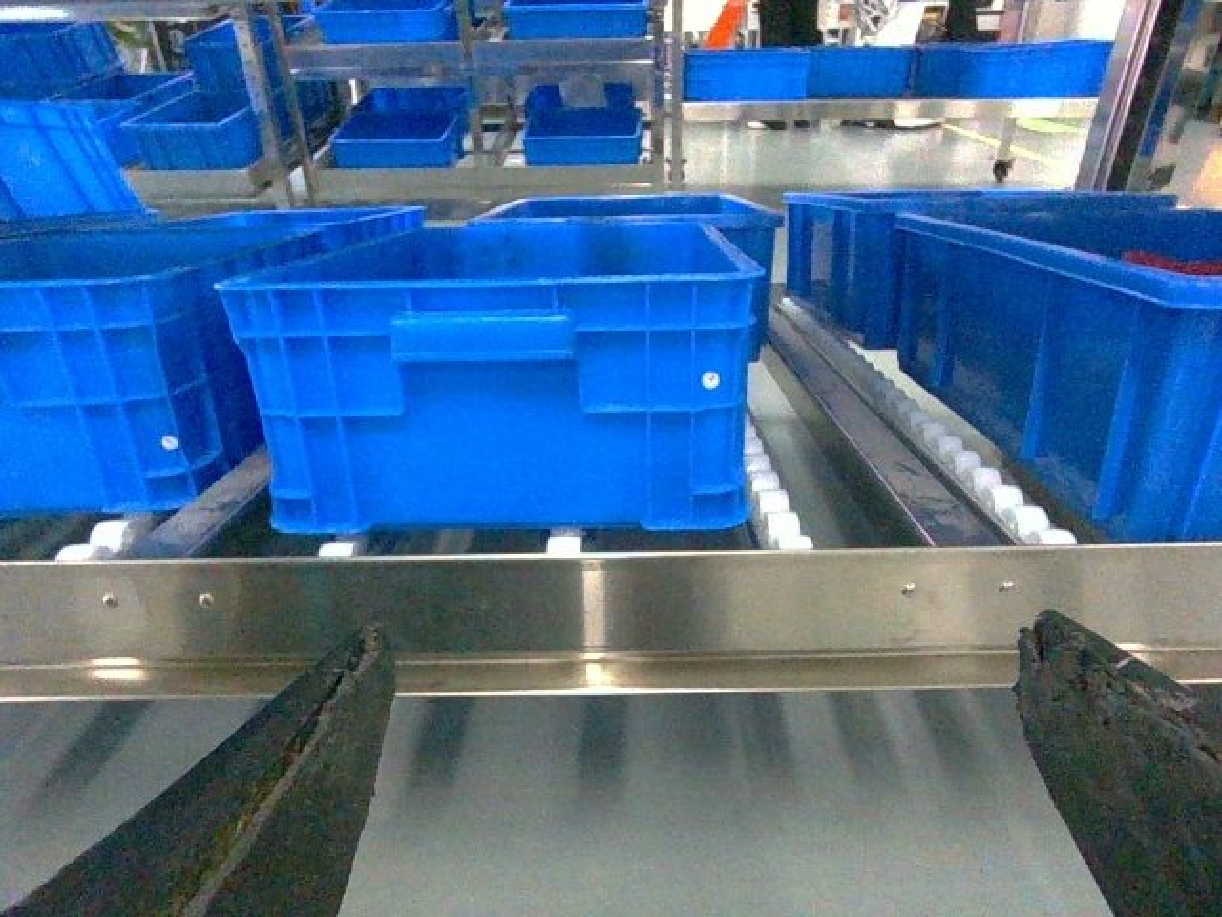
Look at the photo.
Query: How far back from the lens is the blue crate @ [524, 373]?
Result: roughly 44.7 cm
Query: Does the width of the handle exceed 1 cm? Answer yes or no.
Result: yes
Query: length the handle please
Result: roughly 10.1 cm
